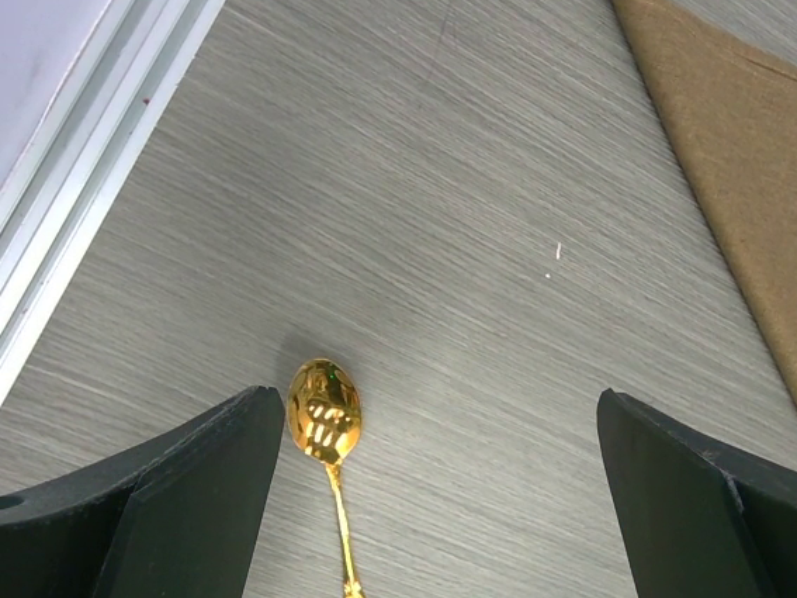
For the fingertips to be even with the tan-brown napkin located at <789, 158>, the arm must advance 0.260 metres.
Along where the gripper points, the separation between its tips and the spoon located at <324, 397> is 0.077 metres.
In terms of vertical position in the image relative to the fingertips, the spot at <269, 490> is further down.
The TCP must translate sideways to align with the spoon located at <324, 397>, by 0.062 metres to the left.
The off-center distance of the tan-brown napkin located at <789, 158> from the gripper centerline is 0.247 metres to the right.
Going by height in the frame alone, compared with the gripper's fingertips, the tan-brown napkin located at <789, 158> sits higher.
